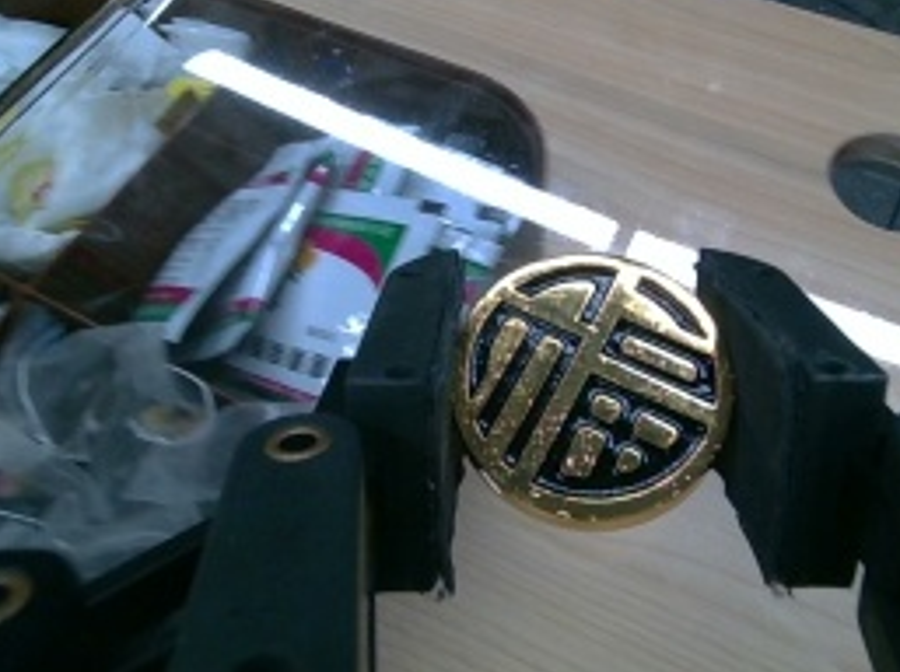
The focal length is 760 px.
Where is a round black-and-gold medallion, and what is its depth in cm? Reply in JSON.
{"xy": [590, 376], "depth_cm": 8.8}
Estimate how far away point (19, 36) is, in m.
0.302
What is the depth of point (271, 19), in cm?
27.9
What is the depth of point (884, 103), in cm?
32.7
